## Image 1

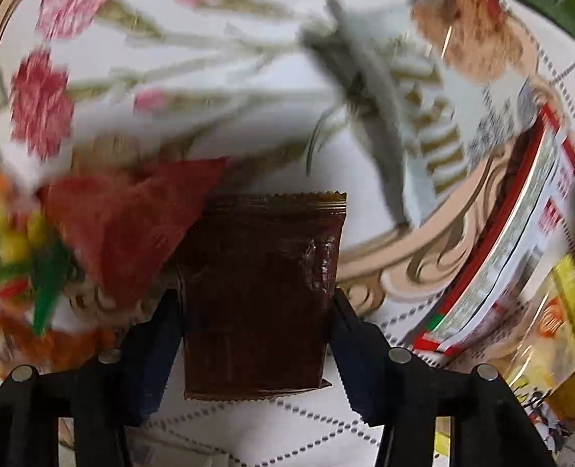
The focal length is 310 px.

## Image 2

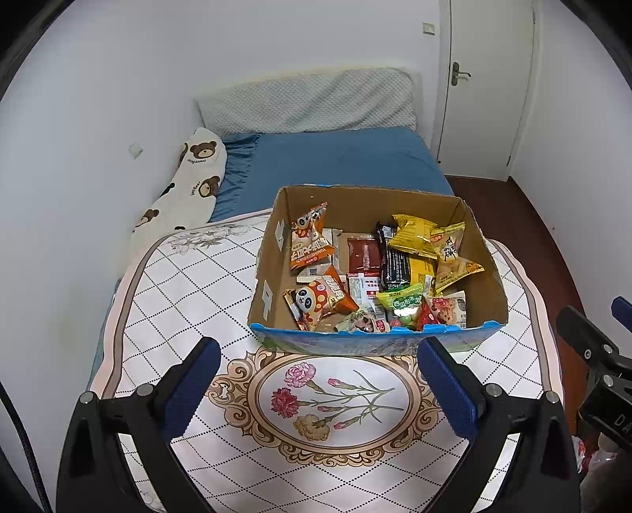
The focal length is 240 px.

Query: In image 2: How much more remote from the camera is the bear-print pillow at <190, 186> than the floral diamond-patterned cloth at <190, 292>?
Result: 0.795 metres
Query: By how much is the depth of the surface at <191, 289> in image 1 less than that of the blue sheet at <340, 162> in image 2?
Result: 1.106 metres
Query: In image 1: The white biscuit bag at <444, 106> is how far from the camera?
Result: 0.102 metres
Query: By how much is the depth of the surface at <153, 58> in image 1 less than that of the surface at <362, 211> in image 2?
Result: 0.338 metres
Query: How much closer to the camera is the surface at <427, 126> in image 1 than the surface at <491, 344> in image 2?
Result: 0.231 metres
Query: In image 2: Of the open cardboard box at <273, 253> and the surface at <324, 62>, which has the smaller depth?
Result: the open cardboard box at <273, 253>
